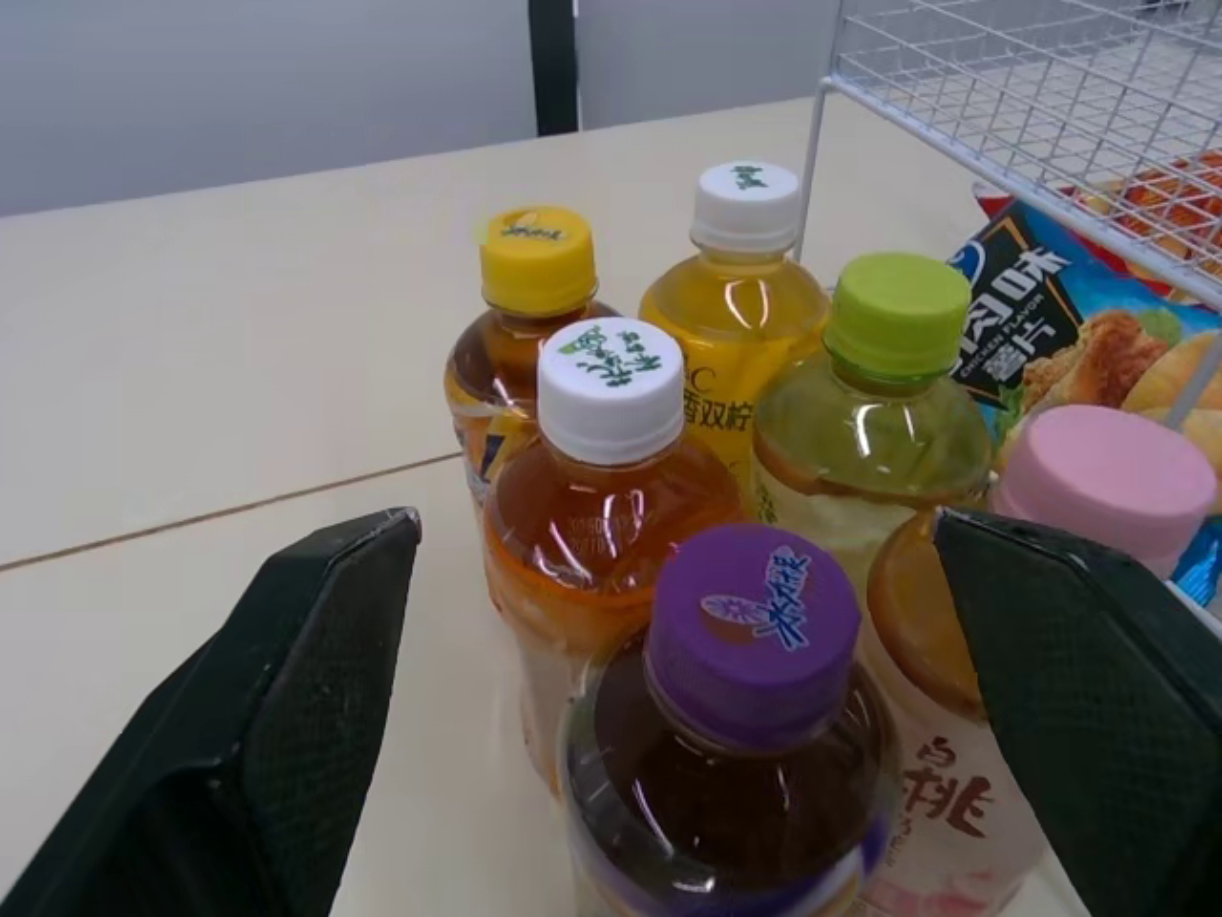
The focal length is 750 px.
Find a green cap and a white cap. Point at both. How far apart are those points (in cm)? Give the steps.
Green cap: pixel (898, 304), depth: about 16.0 cm
White cap: pixel (608, 371), depth: about 14.4 cm
Difference across the image: about 6.4 cm
Depth difference = 16.0 - 14.4 = 1.6 cm
Total distance = sqrt(difference across the image^2 + depth difference^2) = sqrt(6.4^2 + 1.6^2) = 6.6 cm
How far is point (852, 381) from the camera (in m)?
0.173
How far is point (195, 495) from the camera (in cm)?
32.3
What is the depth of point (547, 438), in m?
0.153
